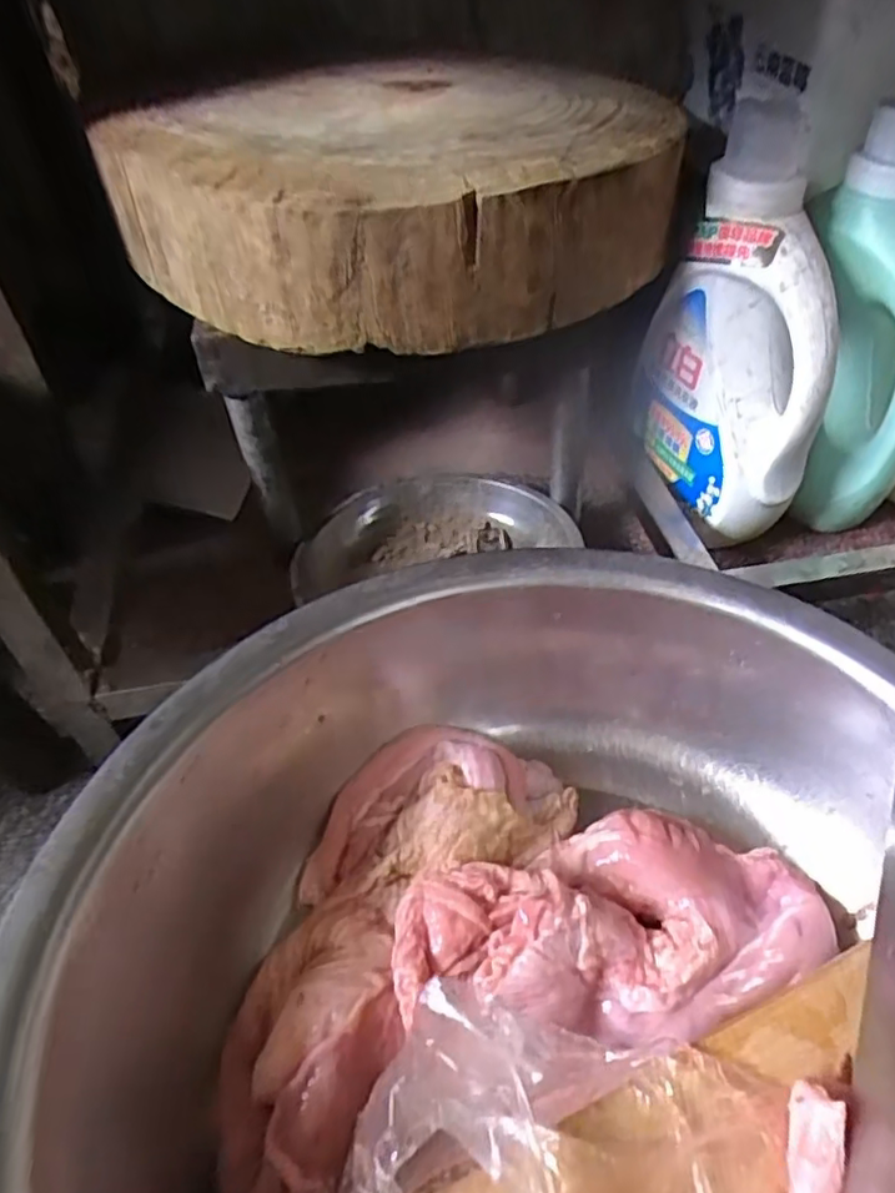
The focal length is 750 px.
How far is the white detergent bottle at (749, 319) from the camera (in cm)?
53.0
